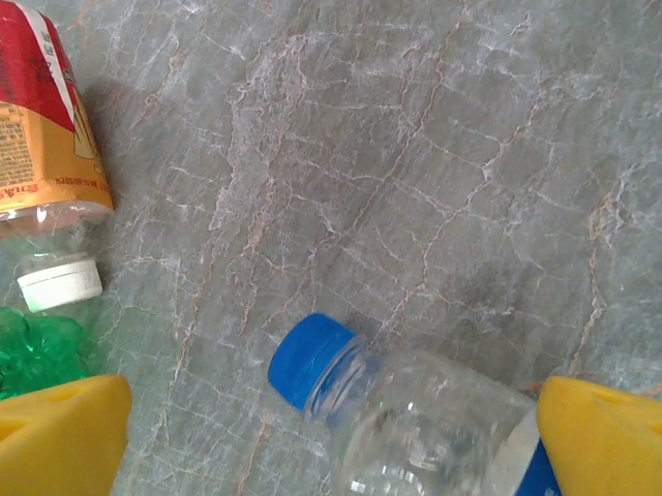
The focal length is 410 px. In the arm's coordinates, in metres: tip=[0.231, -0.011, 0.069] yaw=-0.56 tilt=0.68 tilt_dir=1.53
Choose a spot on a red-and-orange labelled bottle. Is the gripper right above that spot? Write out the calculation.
Red-and-orange labelled bottle: pixel (41, 124)
Spot straight below the gripper: (393, 361)
Gap right in the image ~ -0.139 m
Gap up in the image ~ 0.095 m
Image right, in the arm's axes = (cos(yaw), sin(yaw)) = (cos(-0.56), sin(-0.56)) = (0.847, -0.531)
Image up, in the arm's axes = (-sin(yaw), cos(yaw)) = (0.531, 0.847)
Move = gap right * image right + gap up * image up = -0.139 * (0.847, -0.531) + 0.095 * (0.531, 0.847) = (-0.067, 0.154) m
New position = tip + move = (0.231, -0.011) + (-0.067, 0.154) = (0.164, 0.143) m
Distance to move = sqrt((-0.067)**2 + 0.154**2) = 0.168 m
Lined up (within 0.02 m)? 0.168 >= 0.02, so no
